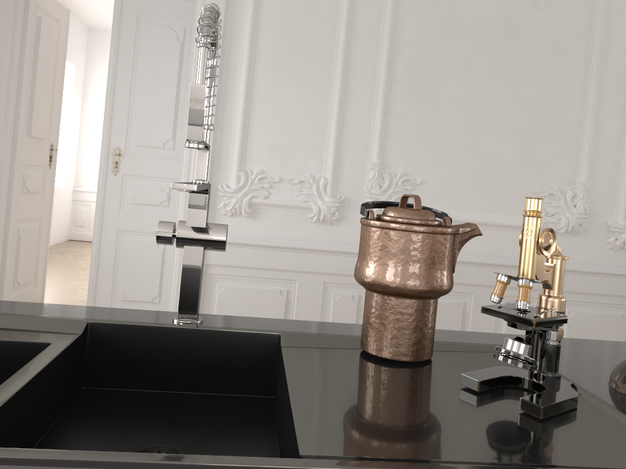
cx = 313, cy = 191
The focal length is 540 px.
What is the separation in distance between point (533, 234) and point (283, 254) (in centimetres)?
269

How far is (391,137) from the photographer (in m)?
3.49

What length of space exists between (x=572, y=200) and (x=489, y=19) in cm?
132

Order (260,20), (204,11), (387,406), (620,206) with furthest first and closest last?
(620,206) → (260,20) → (204,11) → (387,406)

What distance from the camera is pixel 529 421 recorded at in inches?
27.8

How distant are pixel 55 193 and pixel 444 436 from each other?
25.8ft

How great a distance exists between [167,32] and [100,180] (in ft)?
3.80

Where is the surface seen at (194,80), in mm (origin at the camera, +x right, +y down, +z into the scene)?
(-730, -682, 3334)

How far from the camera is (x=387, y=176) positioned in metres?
3.46

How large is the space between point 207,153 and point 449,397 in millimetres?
593

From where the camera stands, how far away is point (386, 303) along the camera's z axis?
2.99 ft

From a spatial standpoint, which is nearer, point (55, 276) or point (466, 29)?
point (466, 29)

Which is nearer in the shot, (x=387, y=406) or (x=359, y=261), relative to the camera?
(x=387, y=406)

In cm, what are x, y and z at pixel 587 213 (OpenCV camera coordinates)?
(185, 15, 365)

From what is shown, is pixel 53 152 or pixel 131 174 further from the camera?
pixel 53 152

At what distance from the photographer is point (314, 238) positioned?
3442 millimetres

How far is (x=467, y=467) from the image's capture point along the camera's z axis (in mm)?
556

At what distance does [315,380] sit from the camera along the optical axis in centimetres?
80

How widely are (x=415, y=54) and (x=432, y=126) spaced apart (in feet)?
1.57

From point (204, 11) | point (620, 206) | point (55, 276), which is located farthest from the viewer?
point (55, 276)

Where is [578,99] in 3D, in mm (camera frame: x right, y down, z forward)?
(1777, -614, 3623)

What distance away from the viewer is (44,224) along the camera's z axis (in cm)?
432

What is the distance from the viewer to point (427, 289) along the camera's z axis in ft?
2.89
